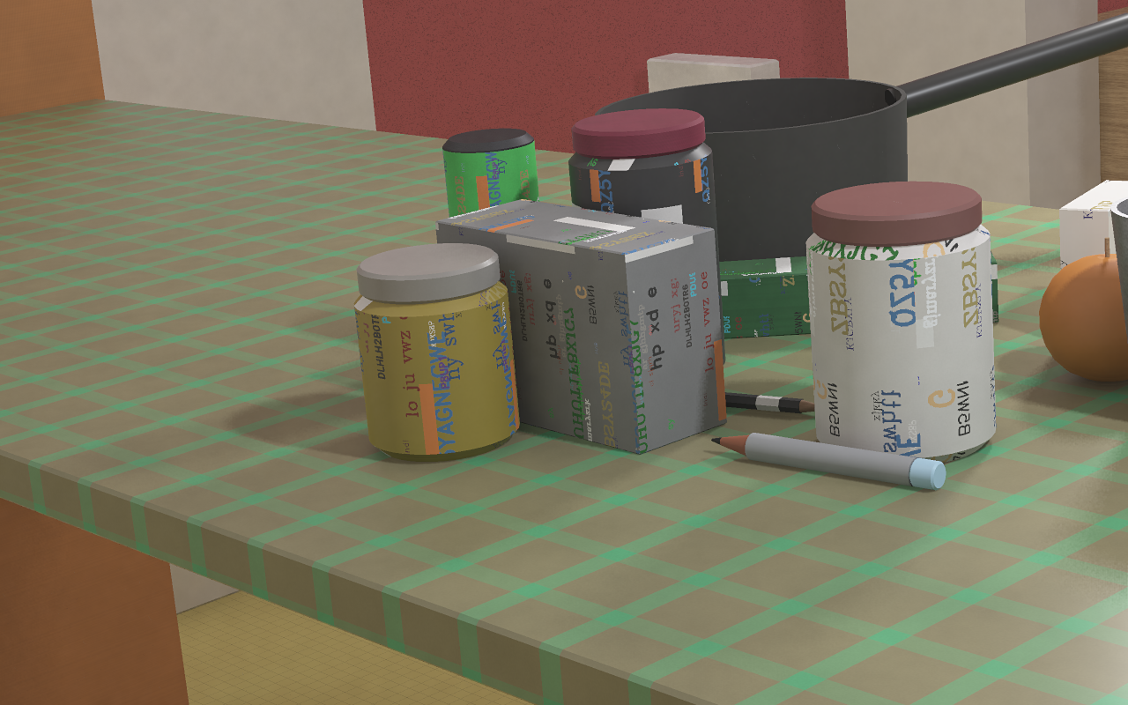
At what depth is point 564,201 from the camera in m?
1.74

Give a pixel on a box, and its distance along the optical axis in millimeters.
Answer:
(606,320), 1107 millimeters

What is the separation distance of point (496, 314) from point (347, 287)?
41.1cm

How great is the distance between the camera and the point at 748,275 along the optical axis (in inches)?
51.25

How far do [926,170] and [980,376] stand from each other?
8.438ft

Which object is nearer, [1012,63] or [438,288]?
[438,288]

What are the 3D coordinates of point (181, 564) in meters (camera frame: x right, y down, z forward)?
(-0.189, 0.105, 1.091)

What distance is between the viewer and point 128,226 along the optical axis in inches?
70.35

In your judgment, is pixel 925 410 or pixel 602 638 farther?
pixel 925 410

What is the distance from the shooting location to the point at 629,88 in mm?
4218

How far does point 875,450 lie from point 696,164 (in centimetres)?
21.3

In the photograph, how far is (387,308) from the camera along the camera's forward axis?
111.1 centimetres

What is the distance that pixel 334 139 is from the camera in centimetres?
210.9

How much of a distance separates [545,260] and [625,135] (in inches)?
3.63

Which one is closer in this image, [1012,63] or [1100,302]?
[1100,302]

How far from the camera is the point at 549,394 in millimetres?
1157

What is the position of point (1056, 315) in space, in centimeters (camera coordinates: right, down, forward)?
(25.6, -1.9, 114.9)

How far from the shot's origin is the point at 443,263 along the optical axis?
44.17 inches
